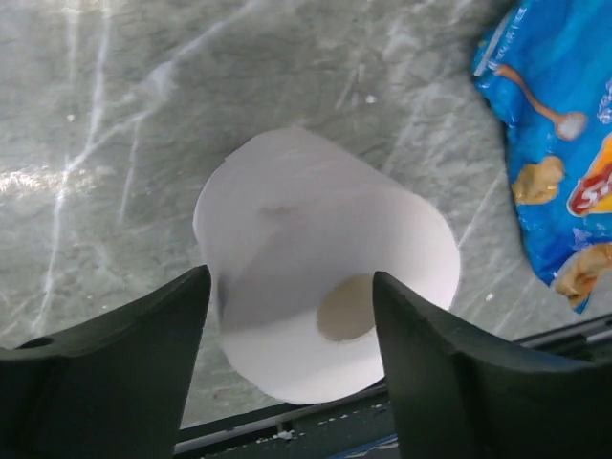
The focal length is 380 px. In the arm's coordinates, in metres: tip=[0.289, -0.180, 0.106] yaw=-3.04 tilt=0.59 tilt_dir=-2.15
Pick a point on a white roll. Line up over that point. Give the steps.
White roll: pixel (298, 222)
Where the gripper would land: (289, 276)
Error right in the image: about 0.001 m
Error up in the image: about 0.027 m
Image right, in the arm's axes = (cos(yaw), sin(yaw)) = (cos(-3.04), sin(-3.04)) = (-0.995, -0.101)
Image up, in the arm's axes = (-sin(yaw), cos(yaw)) = (0.101, -0.995)
Move = error right * image right + error up * image up = 0.001 * (-0.995, -0.101) + 0.027 * (0.101, -0.995) = (0.002, -0.027) m
New position = tip + move = (0.289, -0.180) + (0.002, -0.027) = (0.291, -0.207) m
Length of the move = sqrt(0.002^2 + (-0.027)^2) = 0.027 m
Lined up before moving (within 0.02 m)? 0.027 >= 0.02, so no
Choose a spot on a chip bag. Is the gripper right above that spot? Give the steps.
Chip bag: pixel (542, 66)
Where the gripper would land: (289, 276)
Error right in the image: about 0.180 m
Error up in the image: about 0.076 m
Image right, in the arm's axes = (cos(yaw), sin(yaw)) = (cos(-3.04), sin(-3.04)) = (-0.995, -0.101)
Image up, in the arm's axes = (-sin(yaw), cos(yaw)) = (0.101, -0.995)
Move = error right * image right + error up * image up = 0.180 * (-0.995, -0.101) + 0.076 * (0.101, -0.995) = (-0.171, -0.094) m
New position = tip + move = (0.289, -0.180) + (-0.171, -0.094) = (0.118, -0.274) m
Length of the move = sqrt((-0.171)^2 + (-0.094)^2) = 0.195 m
Lined up (within 0.02 m)? 0.195 >= 0.02, so no
